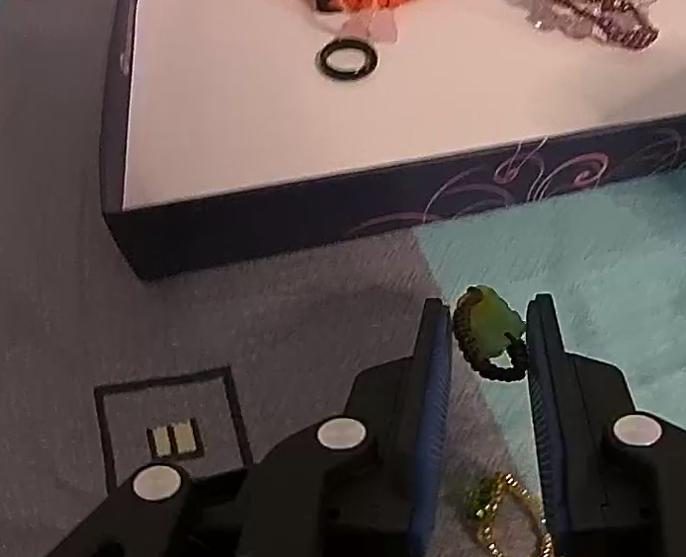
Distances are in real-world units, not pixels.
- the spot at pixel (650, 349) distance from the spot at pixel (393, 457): 4 in.
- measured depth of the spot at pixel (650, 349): 6 in.
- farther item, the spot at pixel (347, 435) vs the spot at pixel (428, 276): The spot at pixel (428, 276).
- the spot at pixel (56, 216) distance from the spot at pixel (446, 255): 5 in.
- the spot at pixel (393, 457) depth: 3 in.
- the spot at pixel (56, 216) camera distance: 7 in.
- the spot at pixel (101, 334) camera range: 7 in.
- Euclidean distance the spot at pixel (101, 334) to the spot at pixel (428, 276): 4 in.
